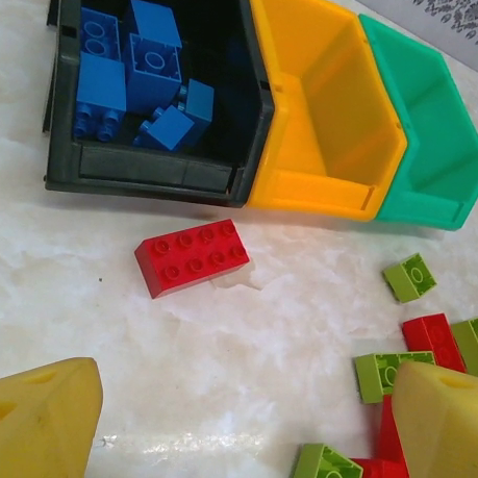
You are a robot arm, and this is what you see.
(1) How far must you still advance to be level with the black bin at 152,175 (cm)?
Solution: 15.5 centimeters.
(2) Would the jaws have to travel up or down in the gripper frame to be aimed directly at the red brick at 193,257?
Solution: Down.
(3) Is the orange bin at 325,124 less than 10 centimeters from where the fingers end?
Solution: No.
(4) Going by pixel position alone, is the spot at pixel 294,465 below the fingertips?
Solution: Yes.
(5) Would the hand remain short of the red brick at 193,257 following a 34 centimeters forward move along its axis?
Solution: No.
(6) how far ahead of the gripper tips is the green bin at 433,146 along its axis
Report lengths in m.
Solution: 0.342 meters.
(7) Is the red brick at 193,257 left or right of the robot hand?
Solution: Left.
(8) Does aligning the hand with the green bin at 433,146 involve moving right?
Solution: Yes.
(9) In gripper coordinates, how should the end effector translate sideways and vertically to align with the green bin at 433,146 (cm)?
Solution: 18.9 centimeters to the right / 3.2 centimeters down.
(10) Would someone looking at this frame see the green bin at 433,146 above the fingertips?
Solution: Yes.
